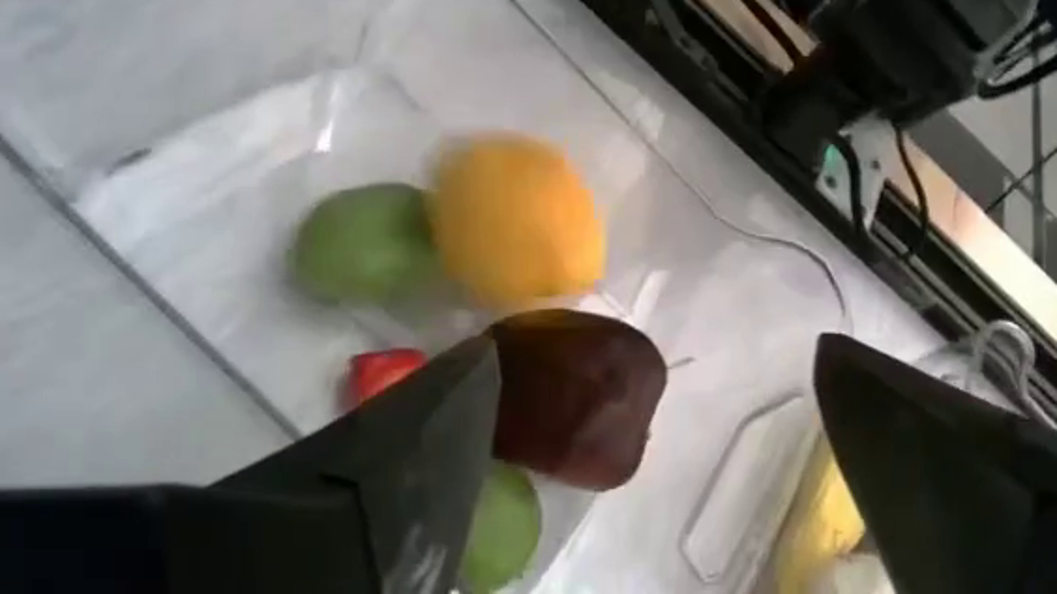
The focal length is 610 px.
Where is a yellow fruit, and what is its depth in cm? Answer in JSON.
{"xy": [520, 220], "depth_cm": 25.2}
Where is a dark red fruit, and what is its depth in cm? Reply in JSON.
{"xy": [580, 398], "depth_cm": 20.9}
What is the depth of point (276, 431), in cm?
22.4
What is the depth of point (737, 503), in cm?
31.1
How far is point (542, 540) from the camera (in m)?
0.26
